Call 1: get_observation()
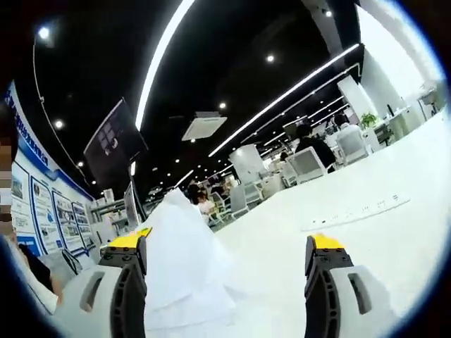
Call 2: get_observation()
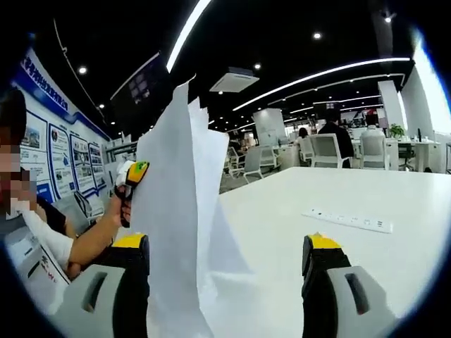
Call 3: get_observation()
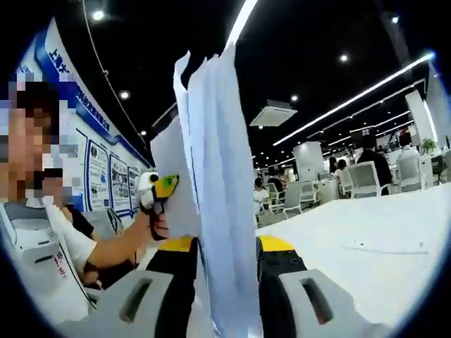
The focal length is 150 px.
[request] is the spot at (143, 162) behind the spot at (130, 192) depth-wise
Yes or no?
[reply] yes
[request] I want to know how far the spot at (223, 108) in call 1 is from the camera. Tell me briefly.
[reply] It's 11.8 feet away.
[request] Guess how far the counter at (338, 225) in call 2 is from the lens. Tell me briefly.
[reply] Close to 0.9 feet.
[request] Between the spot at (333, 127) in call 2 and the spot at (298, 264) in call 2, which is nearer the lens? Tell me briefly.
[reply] The closer one is the spot at (298, 264) in call 2.
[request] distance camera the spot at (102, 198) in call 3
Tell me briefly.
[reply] Close to 5.5 feet.
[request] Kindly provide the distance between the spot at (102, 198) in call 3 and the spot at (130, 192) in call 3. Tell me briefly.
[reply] Somewhere around 4.6 feet.
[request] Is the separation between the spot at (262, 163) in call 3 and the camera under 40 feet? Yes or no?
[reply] yes
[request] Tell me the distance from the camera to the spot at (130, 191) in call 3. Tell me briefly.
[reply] Estimated at 10.2 feet.
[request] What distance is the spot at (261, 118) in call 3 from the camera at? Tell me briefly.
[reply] About 10.9 feet from the camera.
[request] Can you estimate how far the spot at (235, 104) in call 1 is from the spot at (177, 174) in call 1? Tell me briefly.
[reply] My estimate is 10.4 feet.
